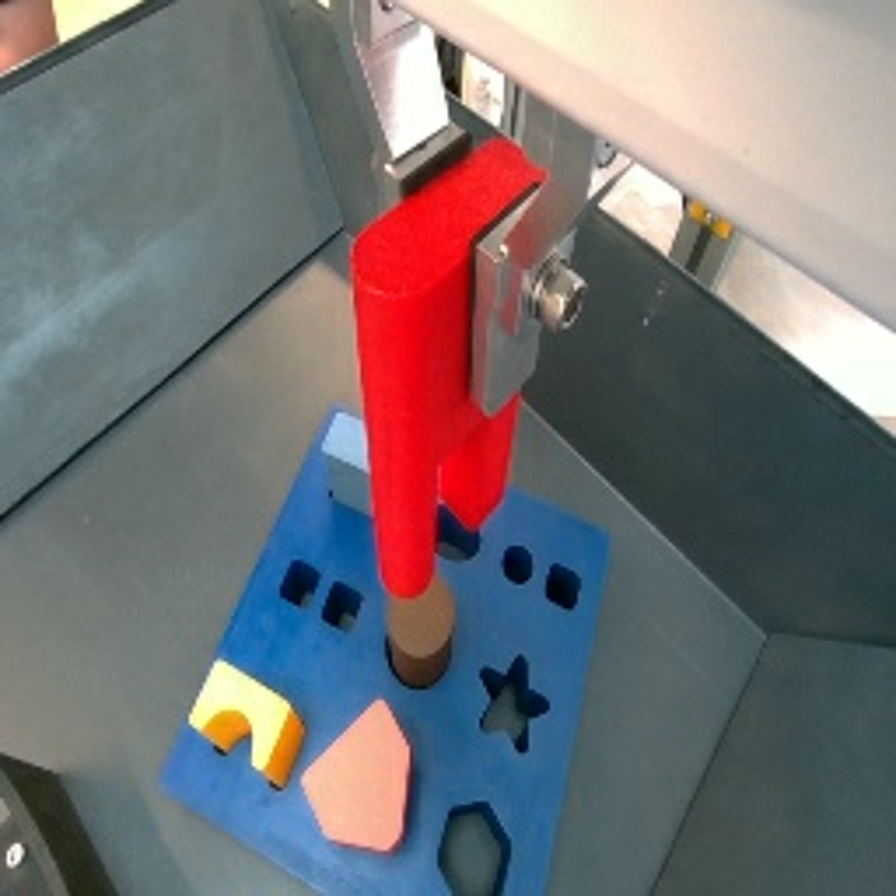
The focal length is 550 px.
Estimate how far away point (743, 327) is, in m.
0.35
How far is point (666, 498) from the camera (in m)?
0.44
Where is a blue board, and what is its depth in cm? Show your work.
Location: (530, 593)
Opposite edges: (229, 624), (572, 745)
Size in the image = sqrt((572 - 229)**2 + (745 - 624)**2) = 364 px
Actual size ~ 23.0 cm
Depth = focal length * actual size / size in the image = 550 * 23.0 / 364 = 34.8 cm
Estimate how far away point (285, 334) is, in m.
0.53
